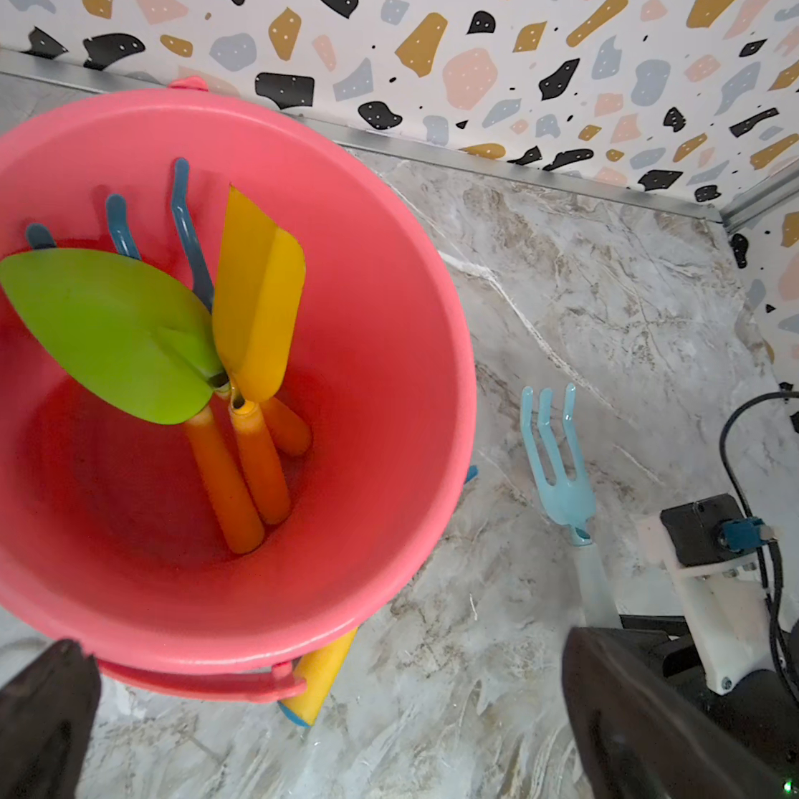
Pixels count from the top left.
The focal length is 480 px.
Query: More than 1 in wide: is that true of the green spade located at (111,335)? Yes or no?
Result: Yes
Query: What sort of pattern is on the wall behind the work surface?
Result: Multicoloured terrazzo-style speckles on white
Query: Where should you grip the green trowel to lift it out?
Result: By its orange handle
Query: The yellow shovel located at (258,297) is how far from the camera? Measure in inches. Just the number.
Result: 8
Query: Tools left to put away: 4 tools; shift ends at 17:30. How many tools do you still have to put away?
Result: I still have 4 tools to put away.
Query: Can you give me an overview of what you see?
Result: A large pink bucket sits on a grey marbled surface, holding a green trowel, a yellow tool and a blue rake, with orange handles visible. A light-blue hand rake lies on the surface to the right, and a yellow handle with a blue end pokes out by the bucket. Part of another device with black cables is at the right, and the wall behind has a speckled pattern.
